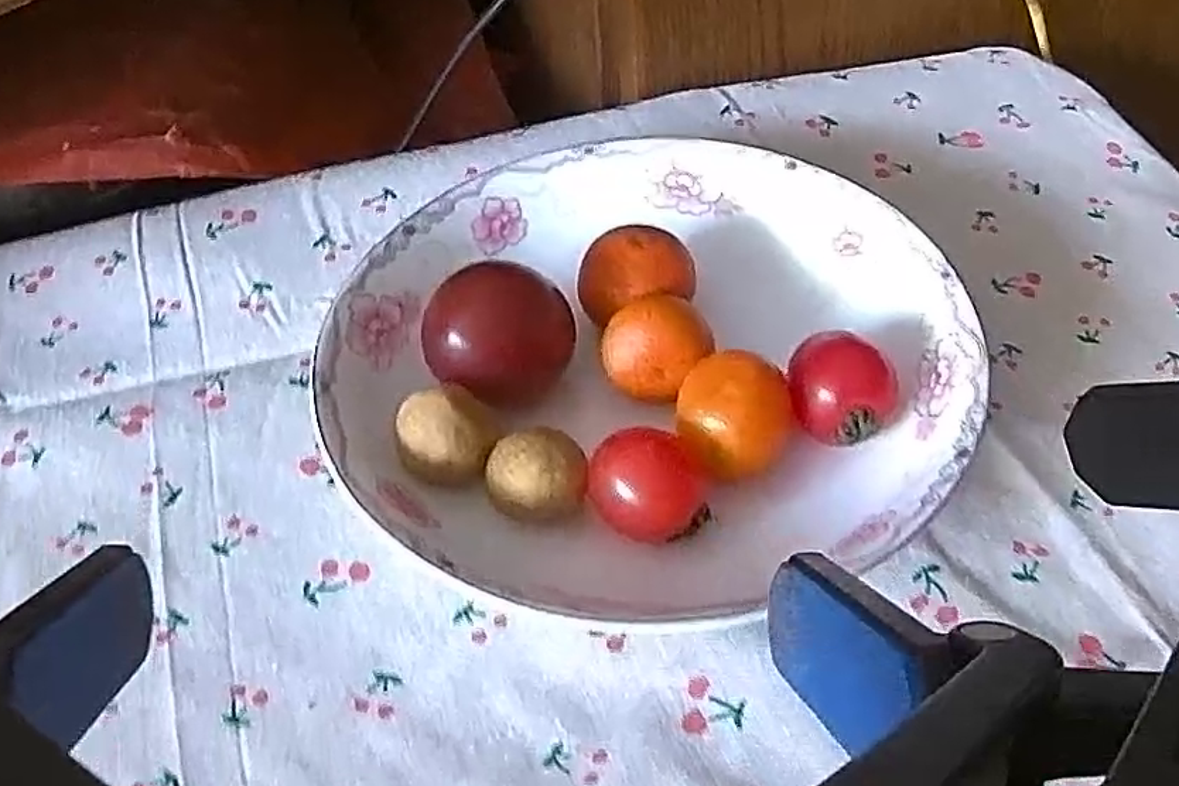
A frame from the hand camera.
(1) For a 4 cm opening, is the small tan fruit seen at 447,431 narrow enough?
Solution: Yes.
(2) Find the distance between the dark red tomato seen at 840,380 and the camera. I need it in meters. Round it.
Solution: Approx. 0.26 m.
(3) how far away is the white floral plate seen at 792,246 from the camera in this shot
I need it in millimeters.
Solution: Approx. 319 mm.
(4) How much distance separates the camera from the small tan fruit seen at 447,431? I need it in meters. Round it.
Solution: Approx. 0.26 m.
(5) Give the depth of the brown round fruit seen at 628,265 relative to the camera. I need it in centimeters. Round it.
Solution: Approx. 30 cm.
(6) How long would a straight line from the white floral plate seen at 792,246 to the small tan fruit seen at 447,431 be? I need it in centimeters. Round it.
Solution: Approx. 13 cm.
